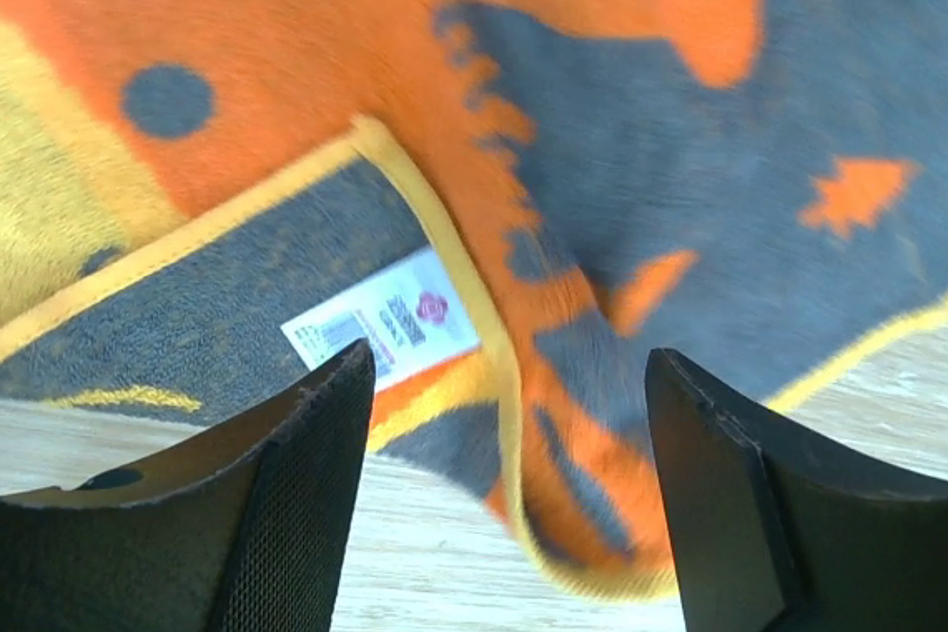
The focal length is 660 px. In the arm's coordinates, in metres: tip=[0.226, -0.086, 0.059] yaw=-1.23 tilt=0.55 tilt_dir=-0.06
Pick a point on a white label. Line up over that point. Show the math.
White label: pixel (380, 323)
Where the gripper would land: (480, 286)
Offset right in the picture ≈ -0.029 m
Offset up in the picture ≈ -0.010 m
Picture right, in the arm's axes = (cos(yaw), sin(yaw)) = (cos(-1.23), sin(-1.23)) = (0.334, -0.942)
Picture up, in the arm's axes = (-sin(yaw), cos(yaw)) = (0.942, 0.334)
Move = offset right · picture right + offset up · picture up = -0.029 · (0.334, -0.942) + (-0.010) · (0.942, 0.334) = (-0.019, 0.024) m
New position = tip + move = (0.226, -0.086) + (-0.019, 0.024) = (0.207, -0.062) m
Length of the move = √((-0.019)² + 0.024²) = 0.031 m
Already lined up (within 0.02 m)? 0.031 ≥ 0.02, so no
